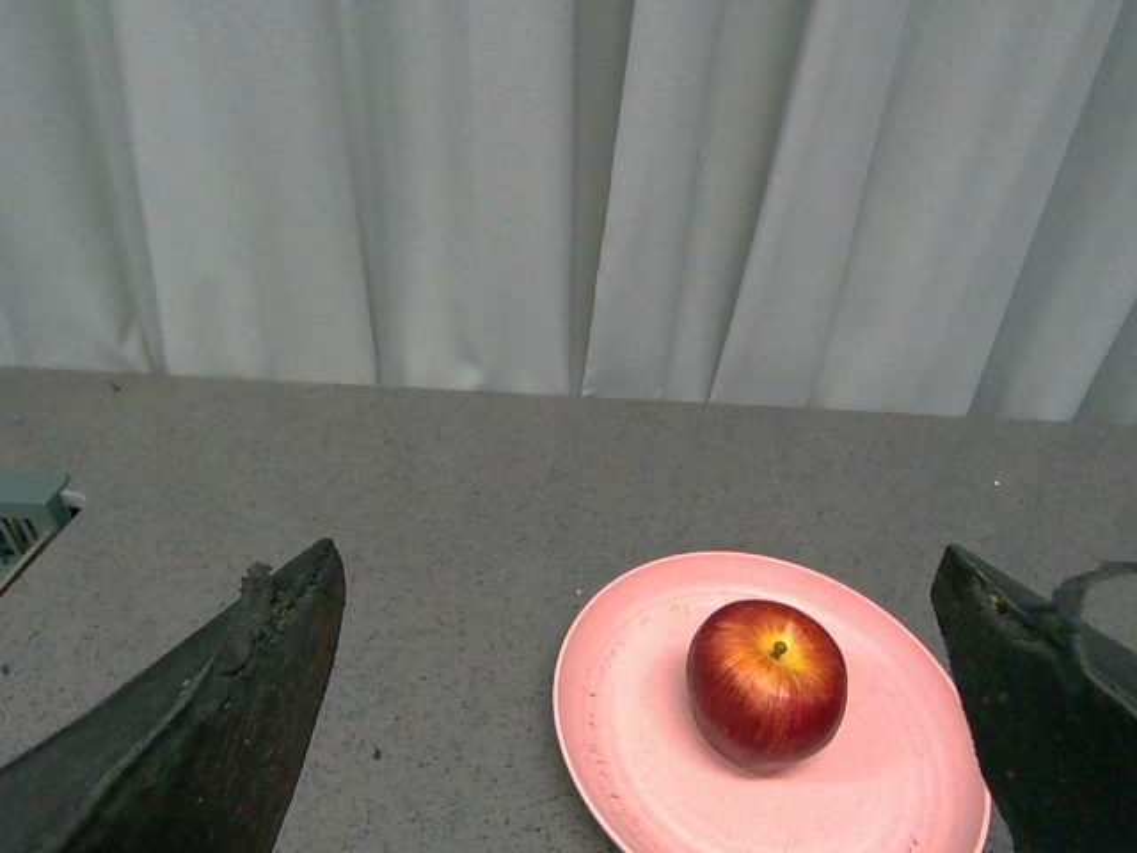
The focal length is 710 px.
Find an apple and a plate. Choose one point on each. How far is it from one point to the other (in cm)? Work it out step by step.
Apple: at (768, 676), depth ≈ 33.8 cm
Plate: at (894, 782), depth ≈ 36.8 cm
Difference in the image plane ≈ 10.0 cm
Depth difference = 36.8 − 33.8 = 3.0 cm
Straight-line distance = √(difference in the image plane² + depth difference²) = √(10.0² + 3.0²) = 10.4 cm
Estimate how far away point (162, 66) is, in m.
0.538
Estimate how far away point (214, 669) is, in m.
0.072
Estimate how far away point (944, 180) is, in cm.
58.2
